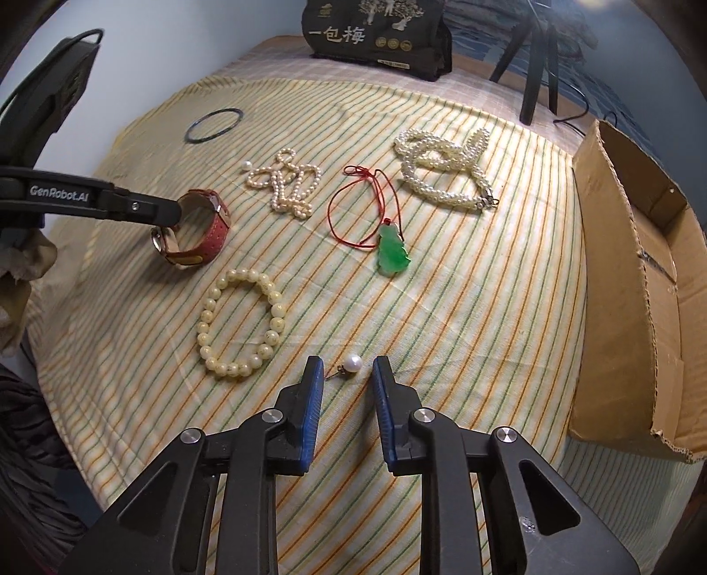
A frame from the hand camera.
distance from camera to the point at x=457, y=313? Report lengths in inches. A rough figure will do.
Roughly 5in
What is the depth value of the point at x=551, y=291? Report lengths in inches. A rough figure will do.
Roughly 5in
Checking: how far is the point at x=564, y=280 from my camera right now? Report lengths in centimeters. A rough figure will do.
Roughly 13cm
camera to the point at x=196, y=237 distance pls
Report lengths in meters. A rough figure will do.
Roughly 0.17m
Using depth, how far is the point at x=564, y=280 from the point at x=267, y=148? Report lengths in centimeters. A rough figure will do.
Roughly 25cm
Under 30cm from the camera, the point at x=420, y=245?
Yes
